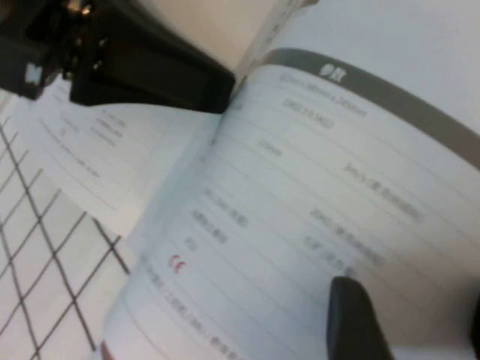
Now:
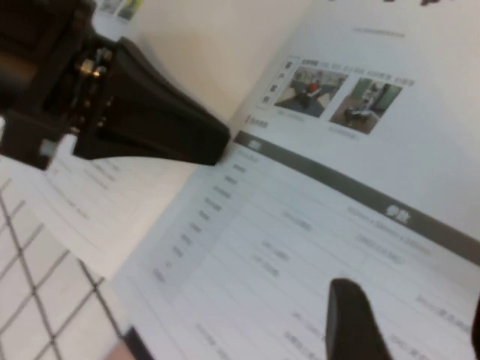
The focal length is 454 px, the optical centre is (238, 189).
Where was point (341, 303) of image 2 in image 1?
on the gripper
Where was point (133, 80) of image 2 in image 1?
[133, 18]
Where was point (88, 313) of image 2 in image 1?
[106, 271]
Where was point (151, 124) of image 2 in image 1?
[156, 68]
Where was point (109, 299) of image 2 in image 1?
[126, 256]
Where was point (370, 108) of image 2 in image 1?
moved
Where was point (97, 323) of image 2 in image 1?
[115, 280]
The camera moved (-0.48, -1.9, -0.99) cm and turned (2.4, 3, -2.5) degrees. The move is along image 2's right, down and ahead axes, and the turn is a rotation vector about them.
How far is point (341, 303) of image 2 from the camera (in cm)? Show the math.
Same point in image 1: it moves with the camera, so can't triangulate
Estimated depth: about 10.0 cm
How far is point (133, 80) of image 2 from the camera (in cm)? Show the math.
Same point in image 1: (133, 18)
Lens distortion: small
Corrected for the turn = (133, 18) rotated by (-2.4, -3, 2.5) degrees = (117, 32)
Shift in y = 32 - 80 = -48 px
Pixels from centre = 32 - 189 = -157 px
Depth = (focal length * move down - pixels from centre * move ahead) / shift = (454 * (-1.9) - (-157) * (-0.99)) / (-48) = (-862.6 - 155.43) / (-48) = -1018.03 / (-48) = 21.2 cm
